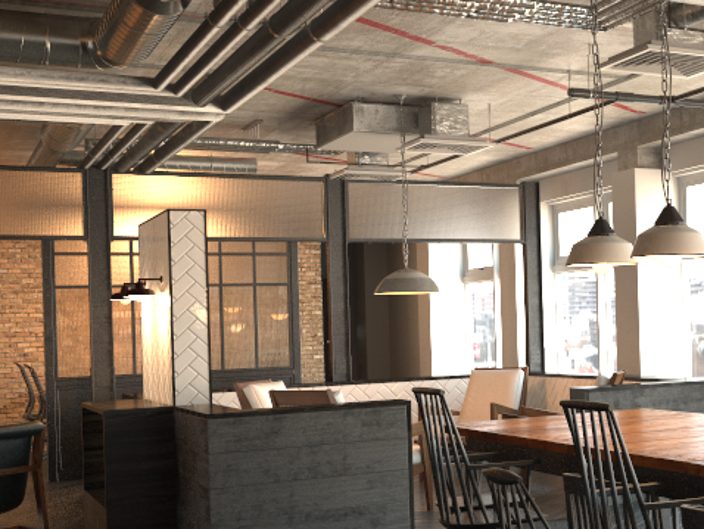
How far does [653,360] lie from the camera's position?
1096 cm

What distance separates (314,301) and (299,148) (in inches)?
228

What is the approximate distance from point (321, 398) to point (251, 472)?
2.81 ft

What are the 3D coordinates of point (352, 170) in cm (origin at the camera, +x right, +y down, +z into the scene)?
(3, -86, 1195)

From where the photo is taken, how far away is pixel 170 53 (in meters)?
8.84

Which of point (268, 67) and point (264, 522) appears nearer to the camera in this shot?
point (268, 67)

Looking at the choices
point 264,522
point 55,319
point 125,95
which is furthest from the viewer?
point 55,319

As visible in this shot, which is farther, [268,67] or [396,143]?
[396,143]

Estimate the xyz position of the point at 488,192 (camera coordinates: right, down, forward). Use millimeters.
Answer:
(1333, -740, 12784)

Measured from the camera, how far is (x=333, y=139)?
10.9 meters

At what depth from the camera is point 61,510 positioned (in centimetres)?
1045

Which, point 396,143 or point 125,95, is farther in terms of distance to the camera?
point 396,143

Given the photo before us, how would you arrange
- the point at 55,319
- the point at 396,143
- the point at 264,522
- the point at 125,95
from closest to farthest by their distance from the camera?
the point at 264,522, the point at 125,95, the point at 396,143, the point at 55,319

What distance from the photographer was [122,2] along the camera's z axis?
254 inches

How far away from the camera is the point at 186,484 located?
844 cm

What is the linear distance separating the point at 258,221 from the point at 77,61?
474 cm

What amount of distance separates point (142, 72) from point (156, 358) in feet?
6.48

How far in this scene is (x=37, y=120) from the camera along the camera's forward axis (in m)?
9.22

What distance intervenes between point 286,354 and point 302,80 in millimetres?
4291

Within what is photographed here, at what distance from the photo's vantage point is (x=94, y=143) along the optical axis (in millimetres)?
11486

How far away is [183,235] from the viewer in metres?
8.95

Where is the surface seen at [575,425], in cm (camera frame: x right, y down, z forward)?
(68, 51, 393)

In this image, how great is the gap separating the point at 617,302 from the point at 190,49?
18.4 ft
